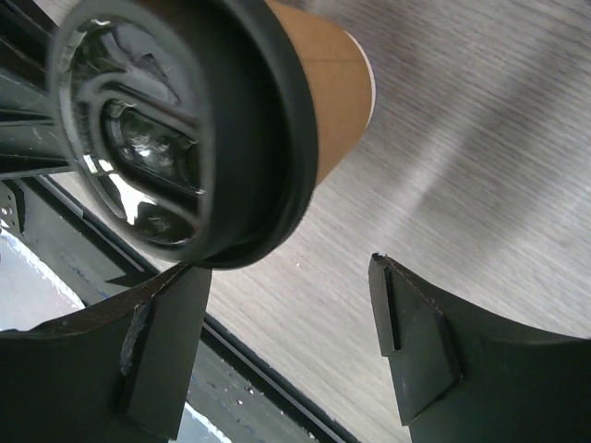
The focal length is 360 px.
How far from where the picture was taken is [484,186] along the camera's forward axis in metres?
0.154

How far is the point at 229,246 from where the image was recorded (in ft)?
0.337

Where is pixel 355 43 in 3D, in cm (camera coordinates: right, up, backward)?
(2.5, 7.4, -14.9)

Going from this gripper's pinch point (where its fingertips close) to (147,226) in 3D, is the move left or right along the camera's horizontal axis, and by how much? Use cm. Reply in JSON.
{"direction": "left", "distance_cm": 4.2}

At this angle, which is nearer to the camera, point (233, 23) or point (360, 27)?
point (233, 23)

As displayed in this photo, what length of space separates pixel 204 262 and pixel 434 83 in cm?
11.5

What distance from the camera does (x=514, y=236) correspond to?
0.156 meters

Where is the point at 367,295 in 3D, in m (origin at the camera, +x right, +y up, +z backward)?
(0.041, -0.043, -0.210)

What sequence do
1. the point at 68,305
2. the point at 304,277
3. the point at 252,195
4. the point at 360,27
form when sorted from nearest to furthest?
1. the point at 252,195
2. the point at 360,27
3. the point at 304,277
4. the point at 68,305

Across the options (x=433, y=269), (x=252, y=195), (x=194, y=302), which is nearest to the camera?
(x=252, y=195)

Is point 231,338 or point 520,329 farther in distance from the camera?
point 231,338

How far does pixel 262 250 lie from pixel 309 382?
0.203 metres

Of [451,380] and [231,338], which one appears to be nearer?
[451,380]

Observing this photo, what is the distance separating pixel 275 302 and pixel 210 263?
14.7 cm

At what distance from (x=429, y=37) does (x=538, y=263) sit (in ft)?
0.348

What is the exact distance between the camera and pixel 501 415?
62 mm

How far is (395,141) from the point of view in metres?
0.165

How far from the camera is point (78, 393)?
0.063 metres

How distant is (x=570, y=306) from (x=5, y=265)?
0.641m

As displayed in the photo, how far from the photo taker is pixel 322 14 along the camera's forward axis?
0.159 meters

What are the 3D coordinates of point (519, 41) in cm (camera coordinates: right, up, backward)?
(8.0, 6.5, -12.8)

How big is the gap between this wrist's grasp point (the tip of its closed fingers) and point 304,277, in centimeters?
8.3

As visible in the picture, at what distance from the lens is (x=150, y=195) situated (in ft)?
0.329

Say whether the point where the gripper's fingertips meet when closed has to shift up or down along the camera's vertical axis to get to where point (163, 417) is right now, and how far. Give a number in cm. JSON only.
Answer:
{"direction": "down", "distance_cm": 3.7}

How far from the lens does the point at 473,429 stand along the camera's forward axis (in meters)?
0.072

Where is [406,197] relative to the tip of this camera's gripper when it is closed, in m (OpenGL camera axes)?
(0.056, 0.030, -0.024)

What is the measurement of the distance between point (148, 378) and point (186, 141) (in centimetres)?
6.0
